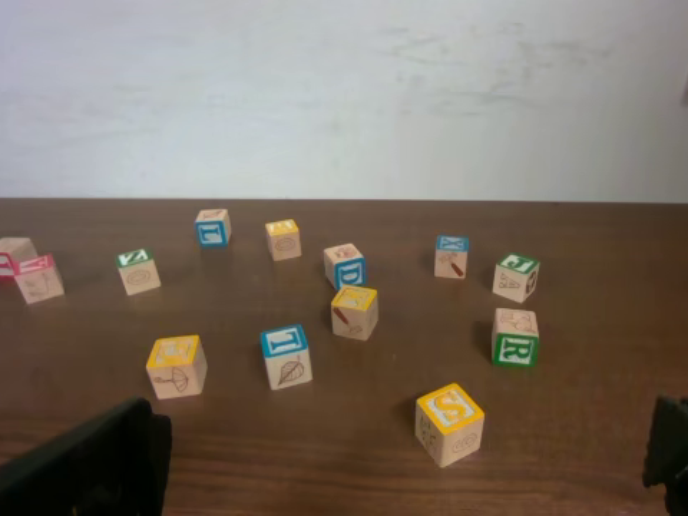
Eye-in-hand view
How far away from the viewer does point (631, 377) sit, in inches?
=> 12.5in
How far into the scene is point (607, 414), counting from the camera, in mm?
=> 291mm
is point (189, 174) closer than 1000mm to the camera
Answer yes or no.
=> Yes
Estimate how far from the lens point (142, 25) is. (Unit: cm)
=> 54.9cm
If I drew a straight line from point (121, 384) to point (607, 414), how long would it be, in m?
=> 0.339m
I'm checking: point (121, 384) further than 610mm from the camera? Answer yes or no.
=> No
